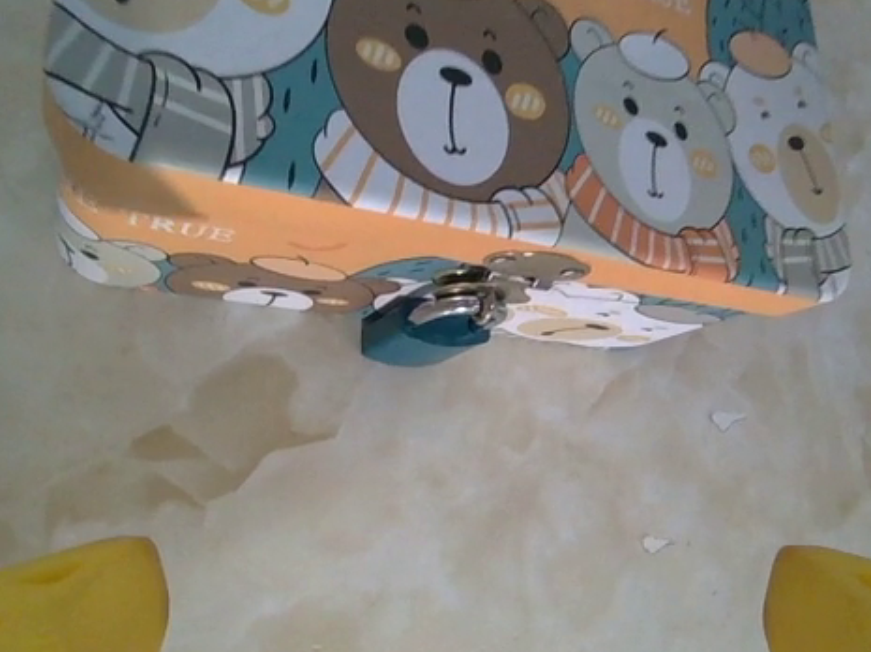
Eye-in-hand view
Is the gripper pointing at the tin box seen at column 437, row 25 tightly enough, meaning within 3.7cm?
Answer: no
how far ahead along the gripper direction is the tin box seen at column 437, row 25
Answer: 2.9in
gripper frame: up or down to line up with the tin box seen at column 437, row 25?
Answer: up
